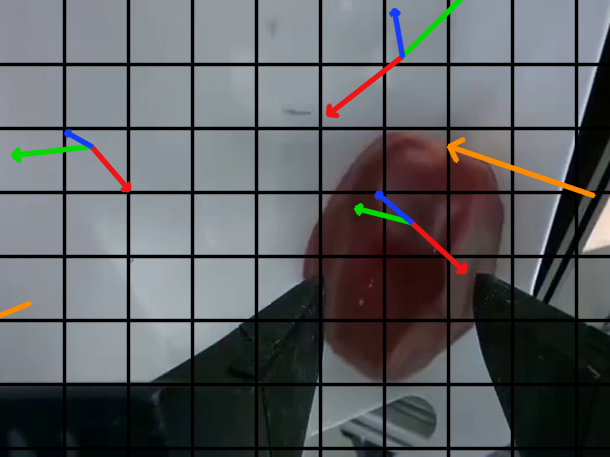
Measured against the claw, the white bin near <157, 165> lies left.
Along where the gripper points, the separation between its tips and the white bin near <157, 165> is 3.2 cm.
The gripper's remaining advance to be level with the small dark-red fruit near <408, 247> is 1.7 cm.
